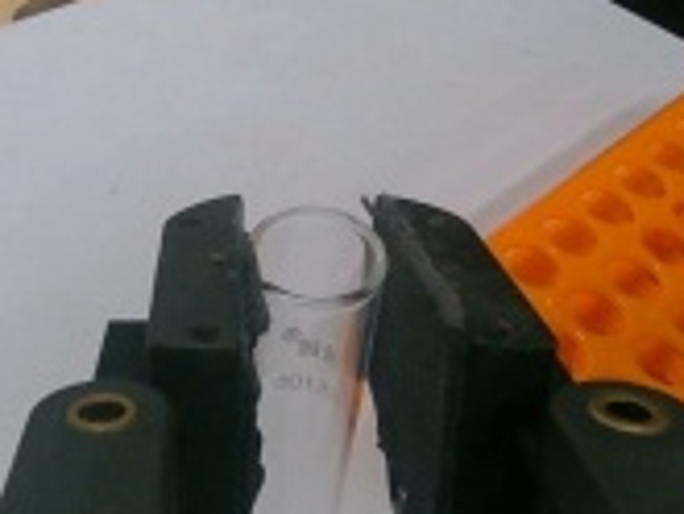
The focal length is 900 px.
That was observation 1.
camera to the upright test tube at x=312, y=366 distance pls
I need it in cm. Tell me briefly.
It's 10.1 cm away.
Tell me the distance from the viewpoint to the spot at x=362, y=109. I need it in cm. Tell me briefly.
Close to 40.8 cm.
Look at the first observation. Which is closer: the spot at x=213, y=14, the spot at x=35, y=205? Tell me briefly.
The spot at x=35, y=205 is closer.
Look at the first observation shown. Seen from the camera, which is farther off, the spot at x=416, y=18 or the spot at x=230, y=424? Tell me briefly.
That would be the spot at x=416, y=18.
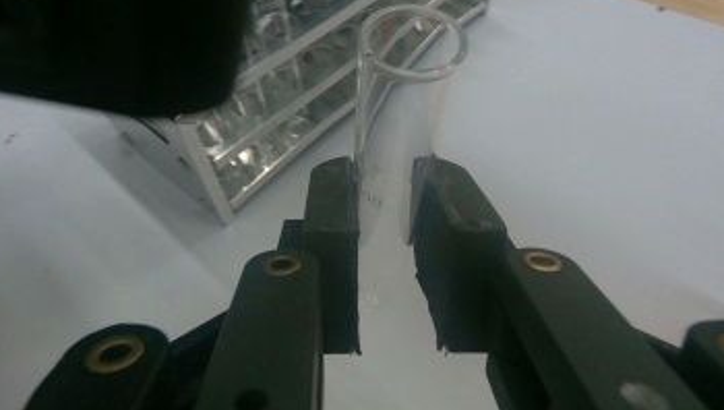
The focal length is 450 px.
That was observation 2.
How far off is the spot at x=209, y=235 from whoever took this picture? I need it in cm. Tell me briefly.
22.0 cm.
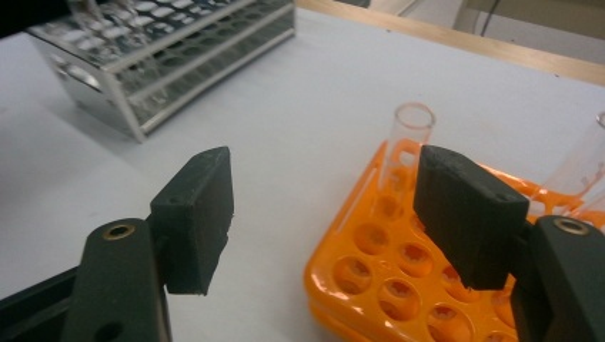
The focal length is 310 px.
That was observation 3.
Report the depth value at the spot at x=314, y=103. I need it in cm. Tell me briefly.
30.9 cm.
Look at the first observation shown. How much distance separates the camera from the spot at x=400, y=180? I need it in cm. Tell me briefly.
The spot at x=400, y=180 sits about 37.7 cm away.
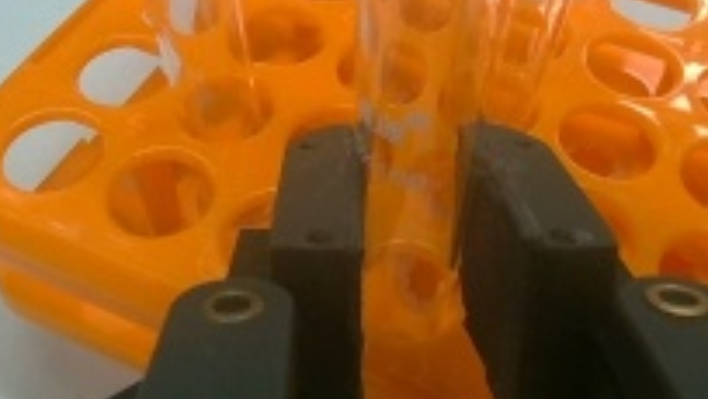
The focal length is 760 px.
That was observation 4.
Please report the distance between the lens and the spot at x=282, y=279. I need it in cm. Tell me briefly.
Estimated at 7.9 cm.
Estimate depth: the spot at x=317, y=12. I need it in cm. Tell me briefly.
I'd say 15.7 cm.
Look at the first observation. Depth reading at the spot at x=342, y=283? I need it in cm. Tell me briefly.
Depth: 11.4 cm.
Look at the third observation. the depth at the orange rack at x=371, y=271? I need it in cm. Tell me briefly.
Maybe 14.6 cm.
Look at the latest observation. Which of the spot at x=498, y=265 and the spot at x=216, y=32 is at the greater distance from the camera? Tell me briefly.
The spot at x=216, y=32 lies farther out.
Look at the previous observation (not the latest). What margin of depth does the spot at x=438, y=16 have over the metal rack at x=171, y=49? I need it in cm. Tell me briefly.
About 180.8 cm.
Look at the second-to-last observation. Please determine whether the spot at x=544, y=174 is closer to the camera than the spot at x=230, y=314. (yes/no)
No.
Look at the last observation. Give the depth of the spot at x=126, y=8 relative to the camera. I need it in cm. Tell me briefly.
Looks like 15.6 cm.
